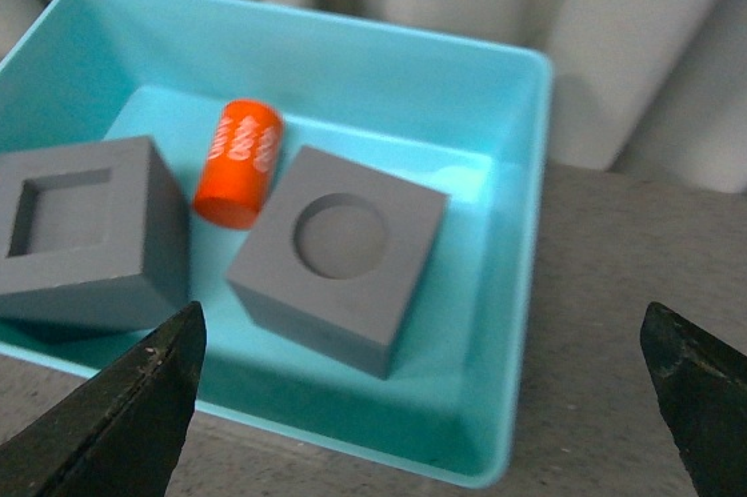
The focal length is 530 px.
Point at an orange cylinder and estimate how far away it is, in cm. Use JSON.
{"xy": [239, 169], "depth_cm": 33.9}
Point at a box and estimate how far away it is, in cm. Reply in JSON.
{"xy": [126, 57], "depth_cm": 40.4}
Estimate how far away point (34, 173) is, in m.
0.295
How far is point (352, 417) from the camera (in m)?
0.303
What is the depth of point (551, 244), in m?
0.363
